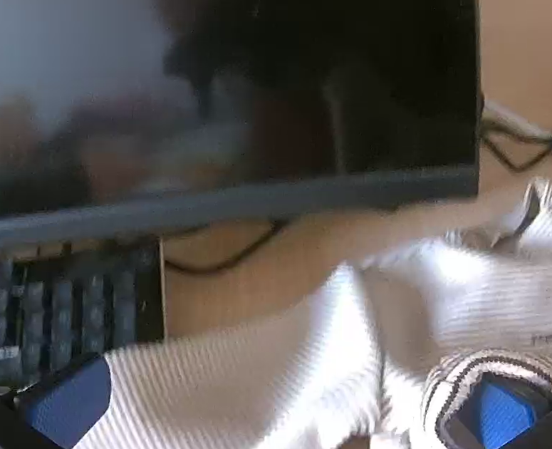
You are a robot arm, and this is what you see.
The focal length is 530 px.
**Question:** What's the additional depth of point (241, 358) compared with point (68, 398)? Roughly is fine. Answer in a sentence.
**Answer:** It's 18 centimeters farther away.

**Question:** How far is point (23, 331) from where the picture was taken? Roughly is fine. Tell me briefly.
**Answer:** About 29 centimeters.

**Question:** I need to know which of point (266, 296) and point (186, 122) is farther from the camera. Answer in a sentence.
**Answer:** Point (266, 296), it's more distant.

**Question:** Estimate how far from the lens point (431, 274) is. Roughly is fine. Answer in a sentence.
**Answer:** It's about 33 centimeters away.

